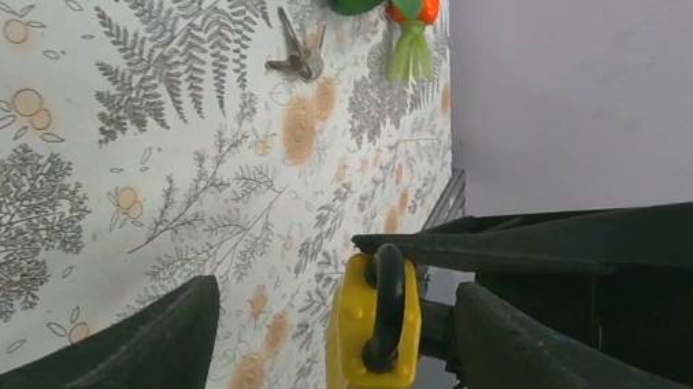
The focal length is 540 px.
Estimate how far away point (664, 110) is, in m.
0.64
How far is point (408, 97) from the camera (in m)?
0.56
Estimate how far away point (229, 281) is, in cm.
31.6
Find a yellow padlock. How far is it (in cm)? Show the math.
Pixel: (370, 380)
Edges: (328, 330), (421, 330)
Span in pixels = 421 − 328 = 93 px
Actual span ≈ 2.9 cm
Depth = focal length × actual span / span in pixels = 540 × 2.9 / 93 = 16.8 cm
